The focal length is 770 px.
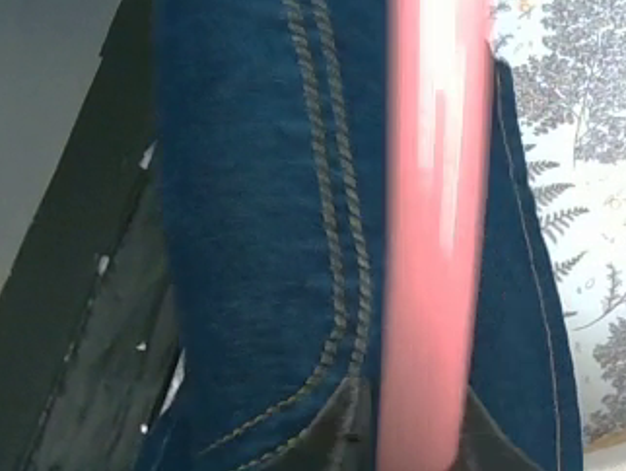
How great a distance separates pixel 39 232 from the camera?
522 mm

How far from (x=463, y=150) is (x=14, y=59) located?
1.749ft

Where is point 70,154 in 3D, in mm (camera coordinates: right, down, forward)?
(-159, -52, 538)

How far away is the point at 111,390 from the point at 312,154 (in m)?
0.35

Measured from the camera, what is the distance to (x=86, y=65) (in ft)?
1.83

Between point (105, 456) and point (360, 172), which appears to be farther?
point (105, 456)

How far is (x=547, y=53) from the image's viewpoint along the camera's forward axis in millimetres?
535

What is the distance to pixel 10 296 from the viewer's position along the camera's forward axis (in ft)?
1.67

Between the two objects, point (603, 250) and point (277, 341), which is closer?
point (277, 341)

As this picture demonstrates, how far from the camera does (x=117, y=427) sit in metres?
0.48

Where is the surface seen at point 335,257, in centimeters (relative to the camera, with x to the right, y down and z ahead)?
(0.5, 0.5, 16.9)

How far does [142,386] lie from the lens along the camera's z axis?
487 mm

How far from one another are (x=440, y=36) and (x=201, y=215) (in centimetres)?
10.2

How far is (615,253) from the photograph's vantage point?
48.7 centimetres

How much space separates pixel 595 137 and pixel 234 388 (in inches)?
16.51

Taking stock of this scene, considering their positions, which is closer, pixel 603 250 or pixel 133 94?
pixel 603 250

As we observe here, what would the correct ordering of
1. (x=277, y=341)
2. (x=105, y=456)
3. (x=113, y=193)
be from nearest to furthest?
(x=277, y=341) < (x=105, y=456) < (x=113, y=193)

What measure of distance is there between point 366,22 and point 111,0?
0.42 m

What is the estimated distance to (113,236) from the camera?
1.699 ft

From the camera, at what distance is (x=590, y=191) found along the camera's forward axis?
0.50m

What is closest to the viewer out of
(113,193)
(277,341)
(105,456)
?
(277,341)

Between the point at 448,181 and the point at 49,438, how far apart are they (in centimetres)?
44.8

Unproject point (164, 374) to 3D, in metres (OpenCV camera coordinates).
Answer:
(-0.092, 0.088, 0.489)
